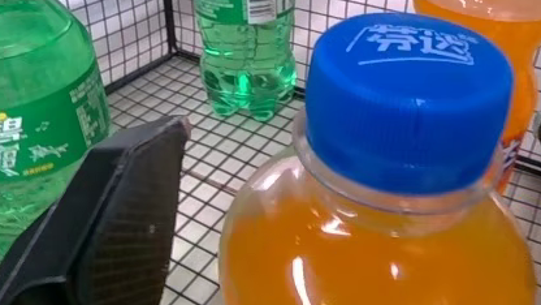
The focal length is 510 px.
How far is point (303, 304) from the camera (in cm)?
8.7
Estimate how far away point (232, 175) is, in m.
0.303
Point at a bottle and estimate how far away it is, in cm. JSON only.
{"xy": [393, 252], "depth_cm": 8.2}
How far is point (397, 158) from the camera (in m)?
0.071
